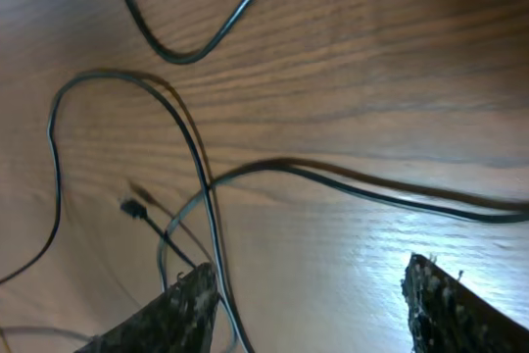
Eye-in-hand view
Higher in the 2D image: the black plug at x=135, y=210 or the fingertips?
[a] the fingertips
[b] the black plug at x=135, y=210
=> [b]
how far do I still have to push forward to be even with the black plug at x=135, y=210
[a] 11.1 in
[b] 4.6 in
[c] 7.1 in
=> [c]
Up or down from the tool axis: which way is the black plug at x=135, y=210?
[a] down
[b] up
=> [a]
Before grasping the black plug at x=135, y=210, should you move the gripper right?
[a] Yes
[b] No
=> [b]
